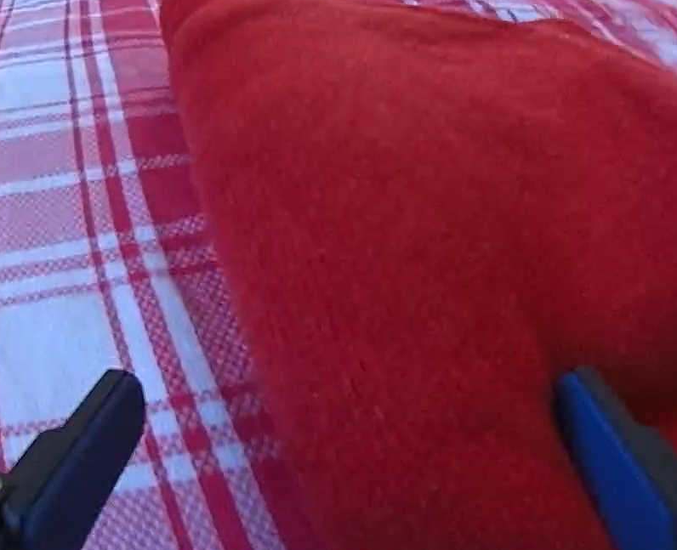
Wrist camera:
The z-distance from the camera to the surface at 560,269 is 125 mm.
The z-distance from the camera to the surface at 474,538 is 87 mm.
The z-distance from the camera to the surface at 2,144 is 193 mm.
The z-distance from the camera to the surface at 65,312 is 151 mm.
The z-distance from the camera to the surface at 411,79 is 156 mm.
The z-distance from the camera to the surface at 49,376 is 137 mm.
